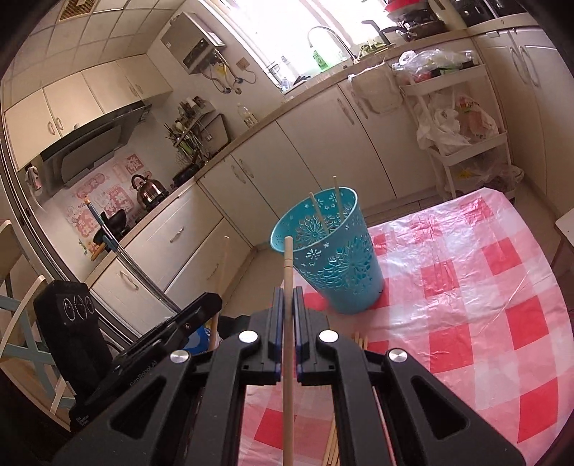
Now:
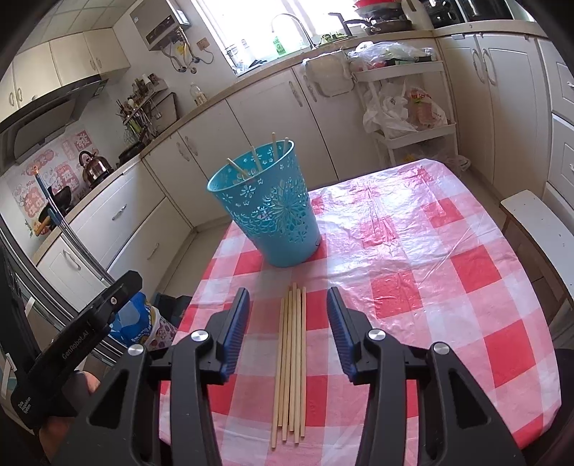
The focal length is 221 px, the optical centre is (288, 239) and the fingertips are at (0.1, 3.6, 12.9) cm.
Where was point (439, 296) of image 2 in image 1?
[490, 353]
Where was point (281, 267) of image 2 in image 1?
[344, 314]
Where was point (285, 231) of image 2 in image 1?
[350, 285]
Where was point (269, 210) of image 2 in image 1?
[335, 269]
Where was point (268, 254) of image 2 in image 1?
[333, 301]
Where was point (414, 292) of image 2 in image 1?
[468, 348]
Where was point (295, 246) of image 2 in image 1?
[359, 296]
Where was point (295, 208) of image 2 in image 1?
[360, 263]
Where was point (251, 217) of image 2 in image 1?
[317, 275]
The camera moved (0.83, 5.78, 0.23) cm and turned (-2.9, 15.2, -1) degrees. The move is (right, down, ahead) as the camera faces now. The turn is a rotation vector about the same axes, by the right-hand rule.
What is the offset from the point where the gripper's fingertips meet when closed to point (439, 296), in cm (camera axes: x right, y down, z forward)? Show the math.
In image 1: (490, 353)
Lens distortion: too large to triangulate
Depth ≈ 19.6 cm
Right of the camera ≈ 16.7 cm
Down from the camera ≈ 6.3 cm
From the fingertips = (right, down, depth) - fingertips = (16.7, 6.3, 19.6) - (0.1, 3.6, 12.9) = (16.6, 2.7, 6.7) cm
If I closed now, would that point be between the fingertips? no
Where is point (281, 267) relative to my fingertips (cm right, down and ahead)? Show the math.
In image 1: (344, 314)
Lens distortion: too large to triangulate
Depth ≈ 34.3 cm
Right of the camera = (x - centre x) × depth / focal length = (281 - 288) × 34.3 / 221 = -1.1 cm
Down from the camera = (y - centre y) × depth / focal length = (267 - 239) × 34.3 / 221 = 4.3 cm
From the fingertips = (right, down, depth) - fingertips = (-1.1, 4.3, 34.3) - (0.1, 3.6, 12.9) = (-1.2, 0.7, 21.4) cm
If I closed now, would that point be between the fingertips? no
